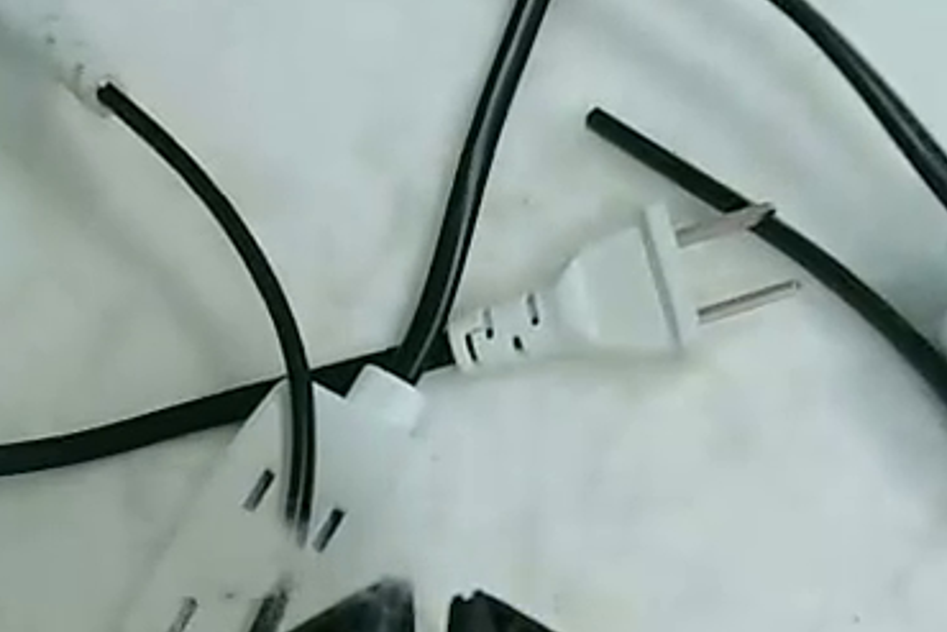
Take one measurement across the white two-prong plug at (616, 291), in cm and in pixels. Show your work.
True size ≈ 1.9 cm
Edges: (591, 246), (654, 358)
Size in the image = √((654 − 591)² + (358 − 246)²) = 129 px
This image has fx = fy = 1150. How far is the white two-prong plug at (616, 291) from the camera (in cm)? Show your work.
Distance from the camera = focal length × true size / size in the image = 1150 × 1.9 / 129 = 16.9 cm
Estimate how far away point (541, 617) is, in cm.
17.7
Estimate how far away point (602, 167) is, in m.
0.187
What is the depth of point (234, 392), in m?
0.185
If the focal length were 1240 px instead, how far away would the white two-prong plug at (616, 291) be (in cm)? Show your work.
Distance from the camera = focal length × true size / size in the image = 1240 × 1.9 / 129 = 18.3 cm
